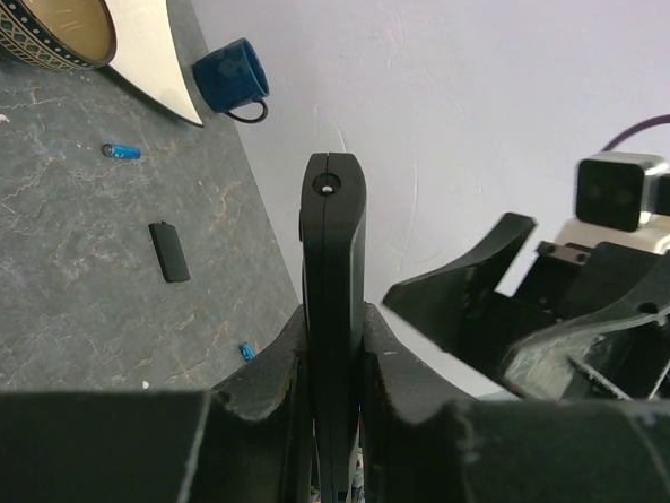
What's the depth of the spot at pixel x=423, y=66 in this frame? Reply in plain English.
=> In camera coordinates, the spot at pixel x=423, y=66 has a depth of 767 mm.
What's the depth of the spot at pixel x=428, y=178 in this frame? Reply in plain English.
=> In camera coordinates, the spot at pixel x=428, y=178 has a depth of 782 mm.
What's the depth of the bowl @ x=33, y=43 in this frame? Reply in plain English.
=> In camera coordinates, the bowl @ x=33, y=43 has a depth of 268 mm.
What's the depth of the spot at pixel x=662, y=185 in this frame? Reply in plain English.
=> In camera coordinates, the spot at pixel x=662, y=185 has a depth of 240 mm.
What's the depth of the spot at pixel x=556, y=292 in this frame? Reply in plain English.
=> In camera coordinates, the spot at pixel x=556, y=292 has a depth of 266 mm.
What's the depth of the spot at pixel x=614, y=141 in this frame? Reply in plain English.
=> In camera coordinates, the spot at pixel x=614, y=141 has a depth of 734 mm.
